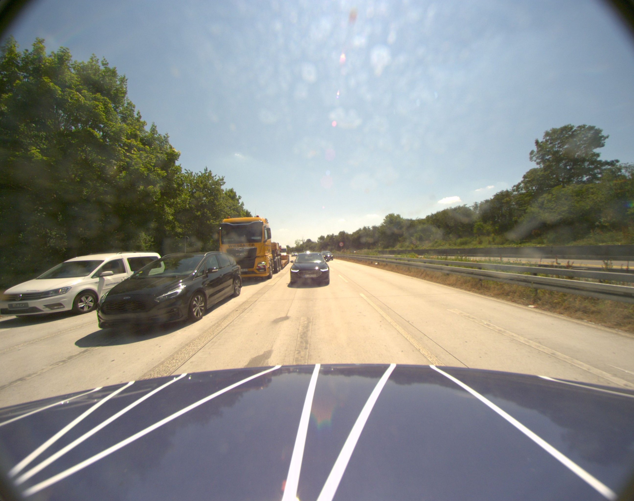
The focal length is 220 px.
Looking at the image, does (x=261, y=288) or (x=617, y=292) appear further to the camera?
(x=261, y=288)

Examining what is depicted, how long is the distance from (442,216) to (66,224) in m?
44.1

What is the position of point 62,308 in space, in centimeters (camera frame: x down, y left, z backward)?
(151, 692, -604)

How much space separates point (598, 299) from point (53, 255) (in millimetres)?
24323

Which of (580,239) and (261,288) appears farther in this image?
(580,239)

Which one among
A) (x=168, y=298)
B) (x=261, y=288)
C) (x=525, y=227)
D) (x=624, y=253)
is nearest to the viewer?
(x=168, y=298)

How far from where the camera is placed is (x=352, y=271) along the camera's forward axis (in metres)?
16.2

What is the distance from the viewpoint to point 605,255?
16.3 meters

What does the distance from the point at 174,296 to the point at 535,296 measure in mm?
8995

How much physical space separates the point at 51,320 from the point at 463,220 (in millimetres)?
40201

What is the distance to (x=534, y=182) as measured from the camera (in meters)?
26.1

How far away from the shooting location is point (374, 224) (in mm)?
65009

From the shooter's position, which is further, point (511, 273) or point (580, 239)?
point (580, 239)

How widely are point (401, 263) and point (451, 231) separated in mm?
29807

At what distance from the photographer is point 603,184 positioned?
18928mm

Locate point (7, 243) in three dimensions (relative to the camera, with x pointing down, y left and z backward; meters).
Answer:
(-0.46, 14.30, -10.24)

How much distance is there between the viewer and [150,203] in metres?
11.7

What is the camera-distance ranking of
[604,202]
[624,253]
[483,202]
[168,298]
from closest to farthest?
[168,298]
[624,253]
[604,202]
[483,202]

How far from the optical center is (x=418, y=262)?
496 inches

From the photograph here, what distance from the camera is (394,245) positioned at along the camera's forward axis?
53099mm

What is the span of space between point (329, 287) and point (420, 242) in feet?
126

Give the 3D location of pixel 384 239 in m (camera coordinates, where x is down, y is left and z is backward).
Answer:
(-3.56, -18.20, -60.81)

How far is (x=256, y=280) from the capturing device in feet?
44.2
